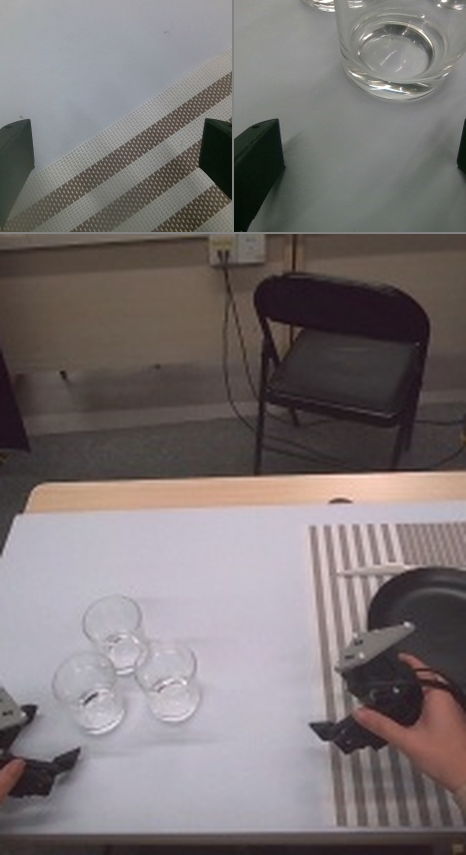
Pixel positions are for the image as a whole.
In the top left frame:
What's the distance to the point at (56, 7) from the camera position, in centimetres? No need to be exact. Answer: Roughly 17 cm from the viewpoint.
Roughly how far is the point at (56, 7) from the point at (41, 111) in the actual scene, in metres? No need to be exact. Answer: Roughly 0.09 m.
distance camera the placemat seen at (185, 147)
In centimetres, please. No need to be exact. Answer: Its depth is about 13 cm.
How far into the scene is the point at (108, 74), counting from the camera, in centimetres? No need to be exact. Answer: The depth is 15 cm.
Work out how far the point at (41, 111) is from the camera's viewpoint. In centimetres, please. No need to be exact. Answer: 14 cm, roughly.
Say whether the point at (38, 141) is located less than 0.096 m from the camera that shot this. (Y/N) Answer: N
